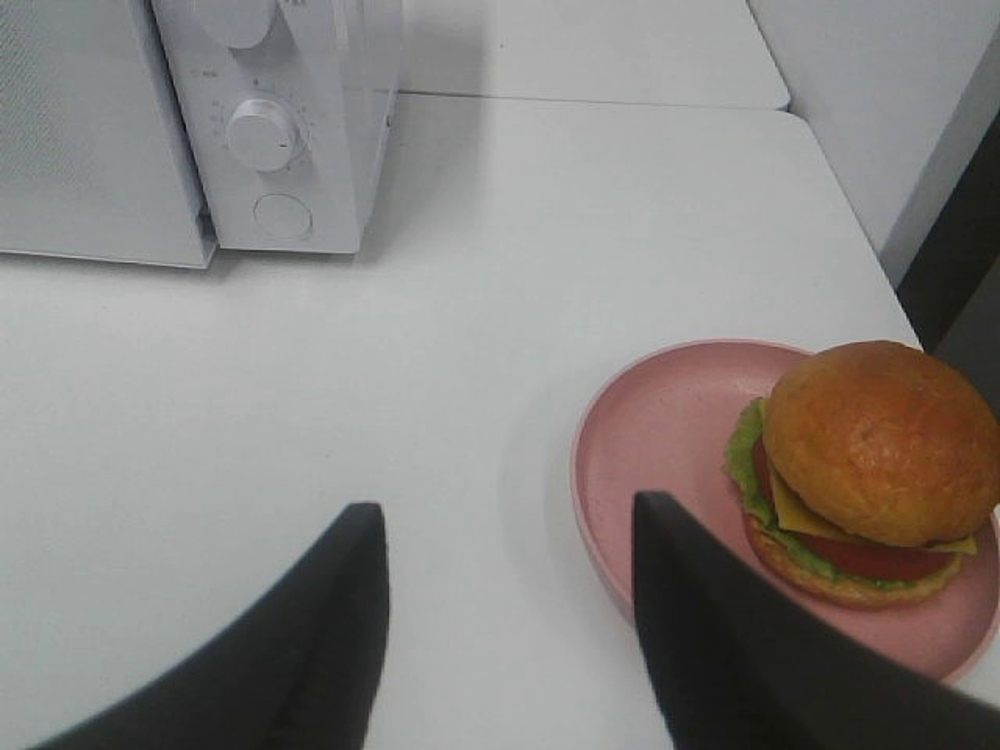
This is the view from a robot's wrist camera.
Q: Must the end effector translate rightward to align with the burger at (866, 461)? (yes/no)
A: yes
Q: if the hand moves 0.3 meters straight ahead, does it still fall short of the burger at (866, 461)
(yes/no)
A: no
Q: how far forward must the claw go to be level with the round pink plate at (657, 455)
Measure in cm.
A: The round pink plate at (657, 455): 27.1 centimeters.
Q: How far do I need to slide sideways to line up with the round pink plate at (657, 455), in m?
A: Looks like 0.090 meters right.
